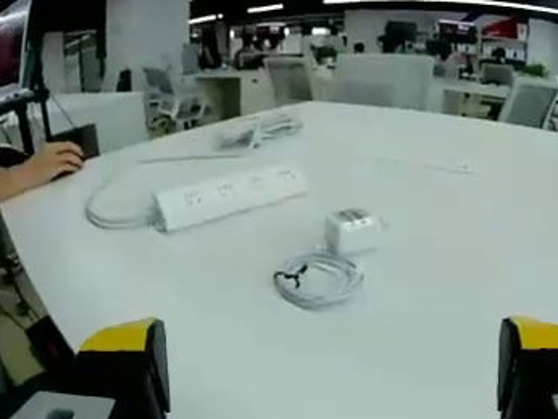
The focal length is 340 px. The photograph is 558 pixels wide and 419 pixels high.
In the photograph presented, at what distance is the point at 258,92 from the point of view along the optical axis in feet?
10.56

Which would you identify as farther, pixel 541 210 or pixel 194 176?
pixel 194 176

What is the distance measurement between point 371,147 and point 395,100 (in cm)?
72.3

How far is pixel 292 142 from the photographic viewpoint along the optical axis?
0.74 m

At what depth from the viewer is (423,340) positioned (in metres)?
0.22

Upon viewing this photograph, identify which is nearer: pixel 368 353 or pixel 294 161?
pixel 368 353

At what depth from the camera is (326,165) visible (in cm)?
59.1

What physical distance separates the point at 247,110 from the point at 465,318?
11.108 feet

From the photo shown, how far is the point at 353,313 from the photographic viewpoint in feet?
0.85

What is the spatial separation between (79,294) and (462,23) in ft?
19.95

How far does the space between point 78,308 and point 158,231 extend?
0.502ft

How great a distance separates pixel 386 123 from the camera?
0.91m

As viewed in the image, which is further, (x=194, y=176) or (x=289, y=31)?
(x=289, y=31)

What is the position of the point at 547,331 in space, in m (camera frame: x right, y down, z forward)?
(0.083, 0.042, 0.079)

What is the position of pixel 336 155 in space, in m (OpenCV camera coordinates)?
(0.109, -0.104, 0.643)

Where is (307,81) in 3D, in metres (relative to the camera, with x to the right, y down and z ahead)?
(0.171, -0.842, 2.131)

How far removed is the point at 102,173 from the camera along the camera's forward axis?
0.61 metres

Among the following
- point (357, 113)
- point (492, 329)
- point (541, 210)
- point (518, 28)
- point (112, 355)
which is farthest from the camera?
point (518, 28)

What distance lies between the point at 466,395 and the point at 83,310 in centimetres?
31.1

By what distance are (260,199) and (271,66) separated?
6.909ft

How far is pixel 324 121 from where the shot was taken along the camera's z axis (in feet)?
3.05

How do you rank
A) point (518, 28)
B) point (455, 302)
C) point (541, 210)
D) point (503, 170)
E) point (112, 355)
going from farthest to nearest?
point (518, 28)
point (503, 170)
point (541, 210)
point (455, 302)
point (112, 355)

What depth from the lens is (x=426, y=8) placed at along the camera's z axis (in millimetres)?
4610
